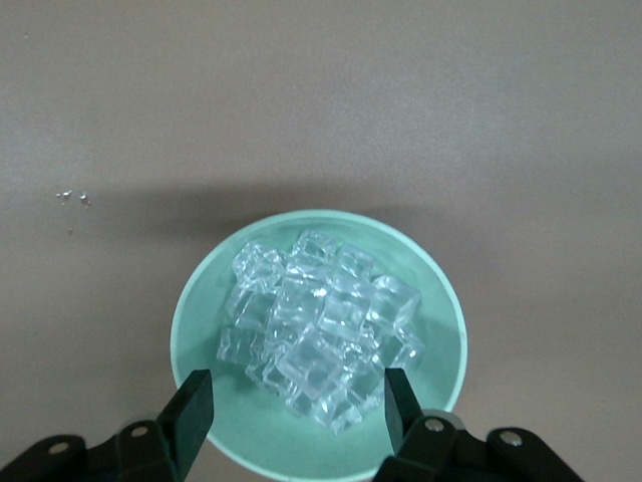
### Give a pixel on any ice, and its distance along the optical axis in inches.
(322, 320), 8.0 inches

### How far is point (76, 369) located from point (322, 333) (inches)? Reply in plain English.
The real-world distance between point (76, 369) and point (322, 333) is approximately 6.2 inches.

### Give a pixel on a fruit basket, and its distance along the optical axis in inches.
I can't spot any fruit basket.

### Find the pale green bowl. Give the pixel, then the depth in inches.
(201, 300), 7.3 inches

